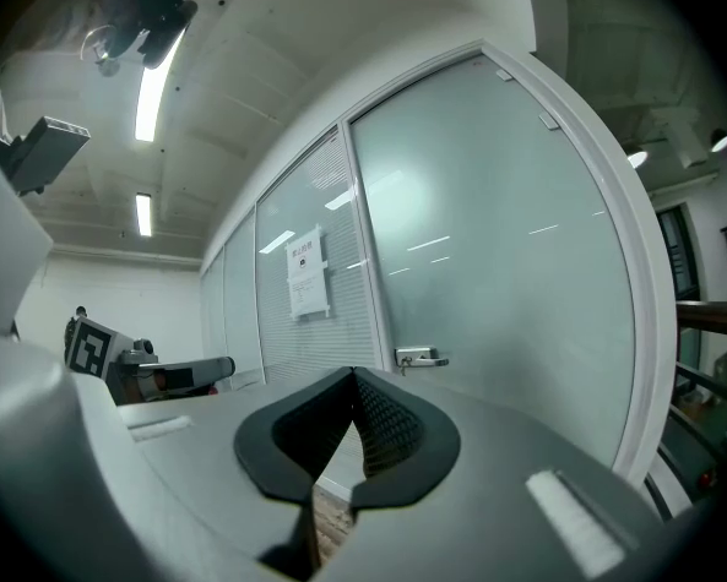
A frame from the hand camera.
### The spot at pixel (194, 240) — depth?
314.8 cm

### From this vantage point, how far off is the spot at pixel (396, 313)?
70.0 cm

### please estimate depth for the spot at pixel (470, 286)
54.9 cm

